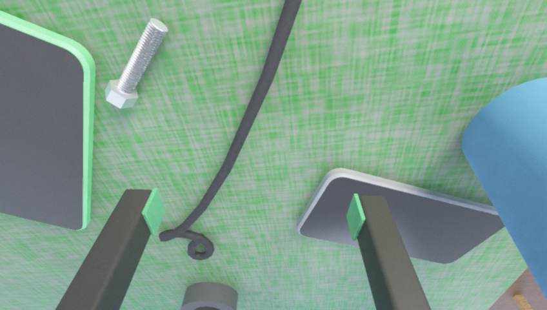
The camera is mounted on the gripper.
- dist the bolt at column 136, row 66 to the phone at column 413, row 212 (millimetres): 194
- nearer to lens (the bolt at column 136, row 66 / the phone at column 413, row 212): bolt
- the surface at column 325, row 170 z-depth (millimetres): 175
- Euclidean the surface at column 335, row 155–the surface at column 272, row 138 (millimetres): 41
